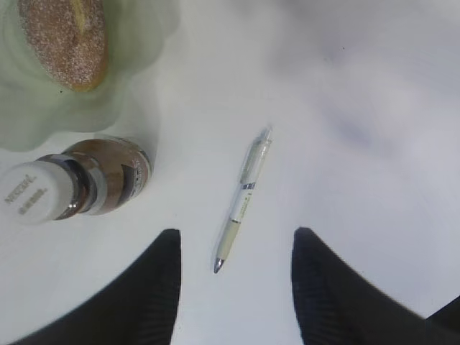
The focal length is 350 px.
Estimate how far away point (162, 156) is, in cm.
33.9
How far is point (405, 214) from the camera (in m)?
0.349
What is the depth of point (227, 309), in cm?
34.9
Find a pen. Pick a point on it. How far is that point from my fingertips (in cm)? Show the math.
Where the fingertips would meet: at (236, 253), depth ≈ 12.0 cm
Pen: at (243, 200), depth ≈ 33.3 cm
Ahead = object depth - fingertip depth = 33.3 - 12.0 = 21.3 cm
Right of the fingertips ≈ 1.0 cm
Down from the fingertips ≈ 0.6 cm
Straight-line distance = √(ahead² + right² + down²) = √(21.3² + 1.0² + 0.6²) = 21.3 cm
